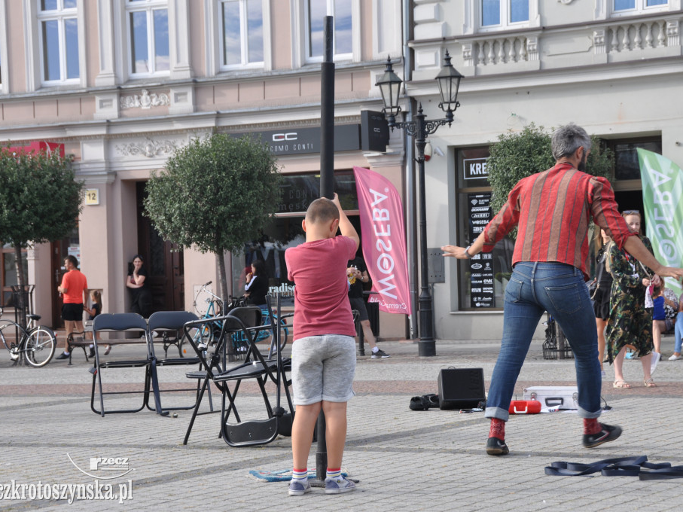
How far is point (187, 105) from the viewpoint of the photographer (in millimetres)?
20277

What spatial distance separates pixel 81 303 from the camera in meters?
17.9

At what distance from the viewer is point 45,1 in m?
21.6

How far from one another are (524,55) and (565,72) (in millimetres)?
857

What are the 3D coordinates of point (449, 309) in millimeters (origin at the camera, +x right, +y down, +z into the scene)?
(1978, 968, 18390)

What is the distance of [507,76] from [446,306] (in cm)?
426

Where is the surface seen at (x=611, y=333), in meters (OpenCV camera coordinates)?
(2.63, 0.75, 9.82)

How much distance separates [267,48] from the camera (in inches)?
780

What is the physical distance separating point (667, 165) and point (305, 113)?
22.4 ft

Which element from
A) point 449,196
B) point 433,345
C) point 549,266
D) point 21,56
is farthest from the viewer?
point 21,56

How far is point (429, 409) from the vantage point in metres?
9.10

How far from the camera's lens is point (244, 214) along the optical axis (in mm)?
15889

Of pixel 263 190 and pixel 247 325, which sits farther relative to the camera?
pixel 263 190

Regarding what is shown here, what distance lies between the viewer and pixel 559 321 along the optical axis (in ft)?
20.5

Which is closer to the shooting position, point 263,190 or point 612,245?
point 612,245

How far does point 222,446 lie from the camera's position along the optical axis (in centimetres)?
743

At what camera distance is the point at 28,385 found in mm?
13380

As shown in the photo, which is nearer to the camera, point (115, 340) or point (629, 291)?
point (629, 291)

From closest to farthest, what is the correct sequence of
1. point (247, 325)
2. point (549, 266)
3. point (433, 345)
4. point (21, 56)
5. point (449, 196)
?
point (549, 266), point (247, 325), point (433, 345), point (449, 196), point (21, 56)

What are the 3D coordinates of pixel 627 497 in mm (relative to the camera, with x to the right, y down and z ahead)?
(1439, 1214, 5062)

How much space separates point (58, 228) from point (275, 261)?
14.5 feet

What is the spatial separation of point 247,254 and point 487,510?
51.4 feet

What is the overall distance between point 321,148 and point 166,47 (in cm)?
1517
